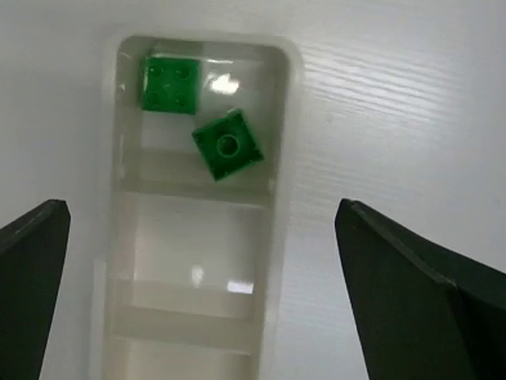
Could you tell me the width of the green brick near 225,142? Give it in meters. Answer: 0.030 meters
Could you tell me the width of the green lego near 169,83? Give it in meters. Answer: 0.030 meters
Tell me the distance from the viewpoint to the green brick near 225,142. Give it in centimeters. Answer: 28.4 centimeters
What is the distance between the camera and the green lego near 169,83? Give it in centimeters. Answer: 28.1 centimeters
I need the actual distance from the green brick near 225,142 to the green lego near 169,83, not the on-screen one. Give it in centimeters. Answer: 4.6 centimeters
